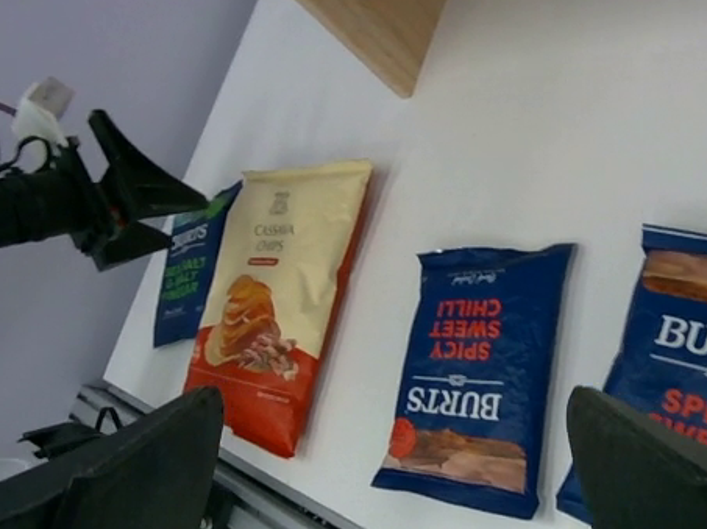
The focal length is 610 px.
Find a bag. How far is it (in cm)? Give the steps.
Pixel: (478, 365)
Opposite edges: (454, 502), (489, 249)
Apparent span = √((489 − 454)² + (502 − 249)²) = 255 px
Physical span ≈ 19.4 cm
Distance = focal length × physical span ÷ apparent span = 610 × 19.4 ÷ 255 = 46.4 cm
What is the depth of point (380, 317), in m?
0.551
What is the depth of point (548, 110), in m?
0.507
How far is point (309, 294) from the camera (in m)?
0.564
